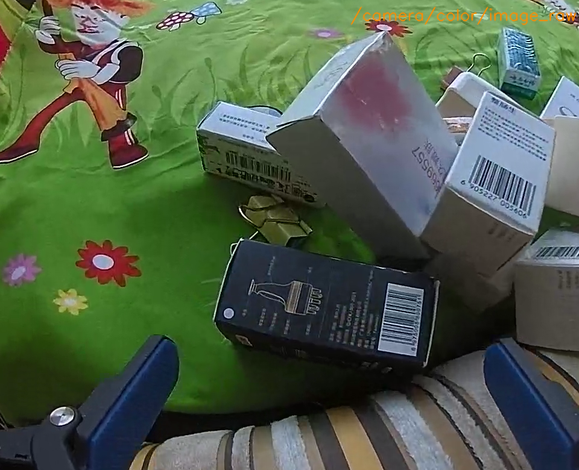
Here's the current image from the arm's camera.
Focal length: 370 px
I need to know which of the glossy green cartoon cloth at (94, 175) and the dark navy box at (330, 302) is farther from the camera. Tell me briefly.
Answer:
The glossy green cartoon cloth, I'd say.
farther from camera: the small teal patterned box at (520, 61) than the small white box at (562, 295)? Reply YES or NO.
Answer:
YES
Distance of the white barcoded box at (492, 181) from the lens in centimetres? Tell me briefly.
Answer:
Estimated at 12.2 centimetres.
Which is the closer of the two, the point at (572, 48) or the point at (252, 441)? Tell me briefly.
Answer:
Closer: the point at (252, 441)
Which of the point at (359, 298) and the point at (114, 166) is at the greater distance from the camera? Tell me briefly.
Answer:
The point at (114, 166) is further away.
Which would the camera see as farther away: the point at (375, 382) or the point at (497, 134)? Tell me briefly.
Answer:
The point at (375, 382) sits farther back.
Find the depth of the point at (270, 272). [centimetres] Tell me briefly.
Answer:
Somewhere near 14.7 centimetres.
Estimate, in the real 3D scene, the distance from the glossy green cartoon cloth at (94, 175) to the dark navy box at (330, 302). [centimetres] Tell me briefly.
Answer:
About 17.2 centimetres.
